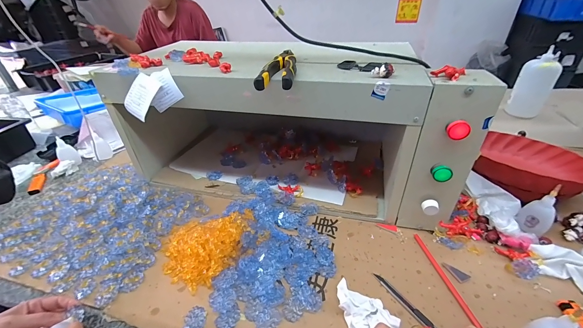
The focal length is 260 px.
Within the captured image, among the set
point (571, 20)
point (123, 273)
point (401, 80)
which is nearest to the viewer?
point (401, 80)

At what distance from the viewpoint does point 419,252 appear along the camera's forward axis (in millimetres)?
454

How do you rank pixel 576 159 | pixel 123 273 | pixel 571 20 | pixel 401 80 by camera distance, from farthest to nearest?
pixel 571 20
pixel 576 159
pixel 123 273
pixel 401 80

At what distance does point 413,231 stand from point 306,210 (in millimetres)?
209

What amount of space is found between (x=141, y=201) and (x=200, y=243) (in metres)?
0.220

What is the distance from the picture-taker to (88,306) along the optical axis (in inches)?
15.81

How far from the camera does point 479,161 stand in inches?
20.41

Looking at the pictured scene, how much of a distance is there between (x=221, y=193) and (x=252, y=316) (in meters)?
0.280

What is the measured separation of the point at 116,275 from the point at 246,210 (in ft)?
0.780

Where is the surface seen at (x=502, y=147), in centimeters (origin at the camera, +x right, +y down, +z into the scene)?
(52.6, -4.1, 64.3)

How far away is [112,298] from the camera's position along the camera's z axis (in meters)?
0.403

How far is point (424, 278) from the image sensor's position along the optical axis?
415 millimetres

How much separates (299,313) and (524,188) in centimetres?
46.2

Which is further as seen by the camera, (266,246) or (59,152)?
(59,152)

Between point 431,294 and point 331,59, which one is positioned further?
point 331,59

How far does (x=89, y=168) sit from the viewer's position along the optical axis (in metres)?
0.725

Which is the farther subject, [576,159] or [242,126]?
[242,126]

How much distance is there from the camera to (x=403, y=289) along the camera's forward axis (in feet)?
1.318

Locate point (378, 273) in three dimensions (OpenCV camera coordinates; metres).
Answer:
(0.143, 0.180, 0.424)

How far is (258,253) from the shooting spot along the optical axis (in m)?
0.444

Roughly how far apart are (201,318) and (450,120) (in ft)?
1.500

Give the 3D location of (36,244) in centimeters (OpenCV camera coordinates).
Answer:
(-49.3, 15.5, 49.8)

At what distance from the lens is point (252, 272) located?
418mm
